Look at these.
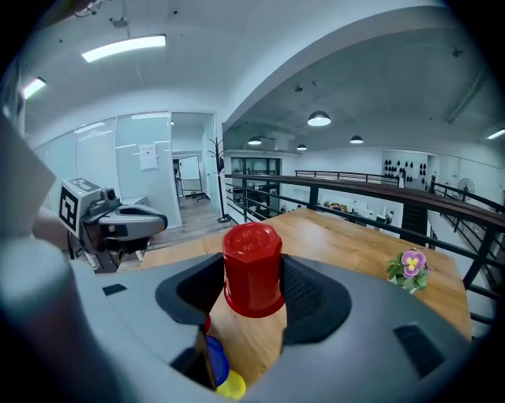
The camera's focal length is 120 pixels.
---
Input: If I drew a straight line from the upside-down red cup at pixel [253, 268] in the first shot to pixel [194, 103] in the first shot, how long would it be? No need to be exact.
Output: 2.9 m
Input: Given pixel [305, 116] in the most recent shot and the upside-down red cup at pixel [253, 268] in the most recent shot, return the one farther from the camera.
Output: Pixel [305, 116] in the most recent shot
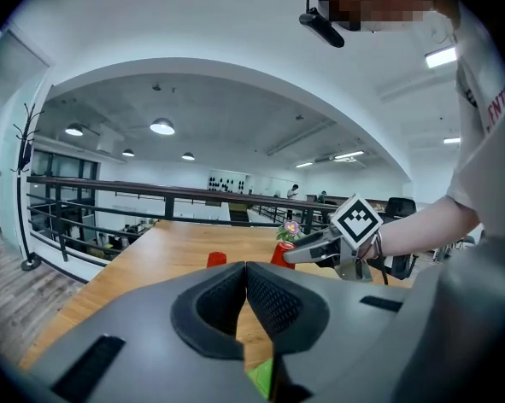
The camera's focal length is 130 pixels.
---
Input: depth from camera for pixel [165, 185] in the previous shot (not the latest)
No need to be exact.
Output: 2.0 m
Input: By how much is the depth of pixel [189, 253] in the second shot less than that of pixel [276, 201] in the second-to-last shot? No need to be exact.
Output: 5.9 m
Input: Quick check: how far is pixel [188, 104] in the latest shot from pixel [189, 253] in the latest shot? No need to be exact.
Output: 4.1 m
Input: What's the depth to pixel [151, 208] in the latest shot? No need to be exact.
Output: 4.8 m
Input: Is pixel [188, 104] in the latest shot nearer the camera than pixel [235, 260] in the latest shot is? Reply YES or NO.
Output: NO
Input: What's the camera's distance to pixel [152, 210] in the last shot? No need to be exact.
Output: 4.8 m
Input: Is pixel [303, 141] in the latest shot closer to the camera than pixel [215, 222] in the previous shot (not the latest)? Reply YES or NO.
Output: NO
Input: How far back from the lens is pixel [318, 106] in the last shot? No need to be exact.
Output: 1.2 m
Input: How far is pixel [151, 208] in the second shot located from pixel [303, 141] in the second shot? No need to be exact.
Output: 6.9 m
